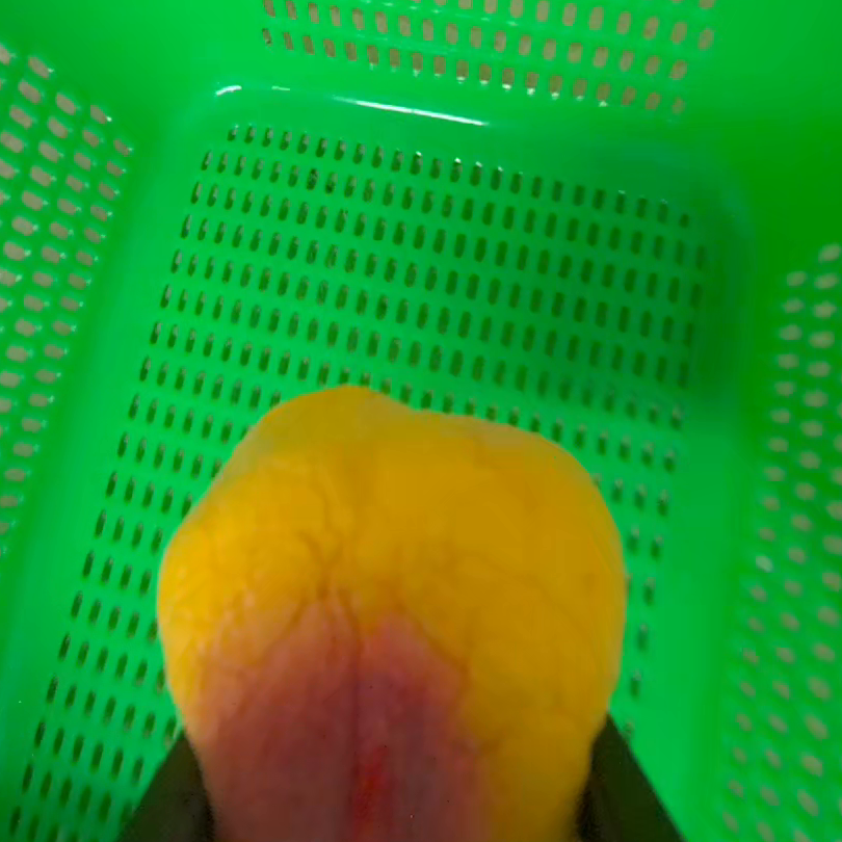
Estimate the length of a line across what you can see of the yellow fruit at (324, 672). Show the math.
Real size ~ 5.1 cm
Endpoints: (166, 672), (616, 672)
Size in pixels = 616 - 166 = 450 px
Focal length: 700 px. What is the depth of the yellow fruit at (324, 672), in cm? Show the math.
Depth = focal length * real size / size in pixels = 700 * 5.1 / 450 = 7.9 cm
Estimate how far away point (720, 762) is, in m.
0.186
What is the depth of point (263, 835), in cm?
7.3
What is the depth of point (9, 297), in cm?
19.5
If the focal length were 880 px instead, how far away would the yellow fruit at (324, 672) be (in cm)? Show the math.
Depth = focal length * real size / size in pixels = 880 * 5.1 / 450 = 10.0 cm
